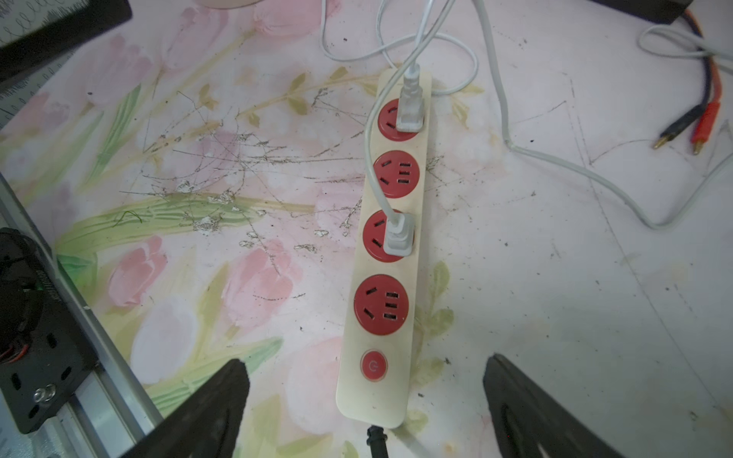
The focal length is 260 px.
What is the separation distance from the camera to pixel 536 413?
6.8 centimetres

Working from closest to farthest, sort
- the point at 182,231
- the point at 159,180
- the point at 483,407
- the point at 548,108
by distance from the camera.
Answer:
the point at 483,407, the point at 548,108, the point at 182,231, the point at 159,180

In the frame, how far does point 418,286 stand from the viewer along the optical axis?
7.92 inches

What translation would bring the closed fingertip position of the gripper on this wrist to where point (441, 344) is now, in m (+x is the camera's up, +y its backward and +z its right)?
(-0.032, -0.093, 0.058)

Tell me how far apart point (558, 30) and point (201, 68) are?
382 millimetres

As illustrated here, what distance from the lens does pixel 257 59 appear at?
0.966ft

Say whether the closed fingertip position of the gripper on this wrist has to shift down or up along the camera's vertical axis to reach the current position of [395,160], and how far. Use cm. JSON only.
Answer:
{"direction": "up", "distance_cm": 9.6}

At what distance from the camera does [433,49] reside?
0.257 metres

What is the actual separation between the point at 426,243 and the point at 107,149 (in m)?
0.372

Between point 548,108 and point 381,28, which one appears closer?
point 548,108

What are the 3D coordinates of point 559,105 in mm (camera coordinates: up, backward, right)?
(95, -220, 169)

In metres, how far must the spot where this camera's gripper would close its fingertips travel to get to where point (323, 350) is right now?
0.118

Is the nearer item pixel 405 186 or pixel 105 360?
pixel 405 186

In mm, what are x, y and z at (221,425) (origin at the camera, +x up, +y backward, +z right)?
(-59, -81, -44)

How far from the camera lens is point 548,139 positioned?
214 mm

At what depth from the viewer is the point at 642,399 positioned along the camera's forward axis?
0.161 metres

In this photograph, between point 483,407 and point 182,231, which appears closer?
point 483,407

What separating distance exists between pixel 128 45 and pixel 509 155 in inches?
19.08

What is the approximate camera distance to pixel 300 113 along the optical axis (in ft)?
0.866

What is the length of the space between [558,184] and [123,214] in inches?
16.24

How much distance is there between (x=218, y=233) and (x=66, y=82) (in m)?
0.335

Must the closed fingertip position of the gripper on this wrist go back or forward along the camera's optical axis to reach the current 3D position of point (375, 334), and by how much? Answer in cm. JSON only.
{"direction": "forward", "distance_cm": 7.4}

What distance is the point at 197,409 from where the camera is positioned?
0.230ft

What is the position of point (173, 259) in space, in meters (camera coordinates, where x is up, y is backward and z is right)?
(-0.032, -0.245, -0.181)

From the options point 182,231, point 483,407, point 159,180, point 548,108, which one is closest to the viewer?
point 483,407

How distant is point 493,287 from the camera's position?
7.57 inches

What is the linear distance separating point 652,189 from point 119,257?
46.7 cm
